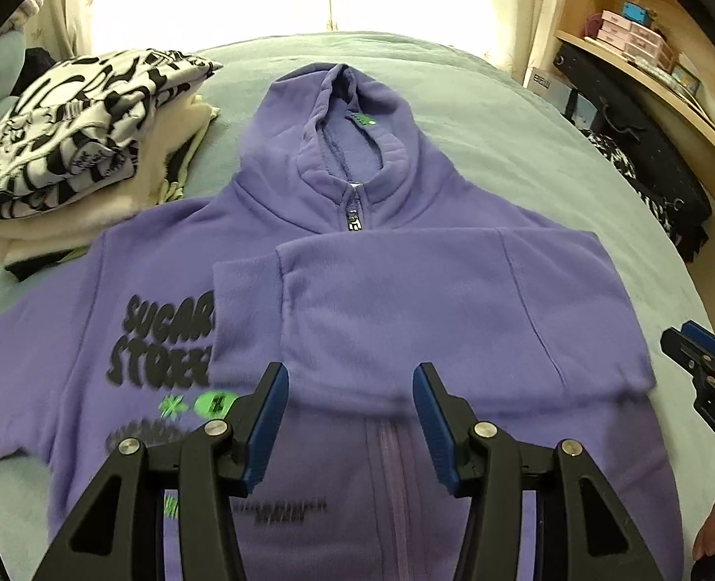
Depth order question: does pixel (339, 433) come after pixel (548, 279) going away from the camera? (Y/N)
N
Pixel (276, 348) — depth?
177 millimetres
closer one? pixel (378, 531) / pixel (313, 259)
Pixel (378, 531)
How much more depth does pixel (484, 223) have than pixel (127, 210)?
63 millimetres
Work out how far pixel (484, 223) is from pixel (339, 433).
221 millimetres
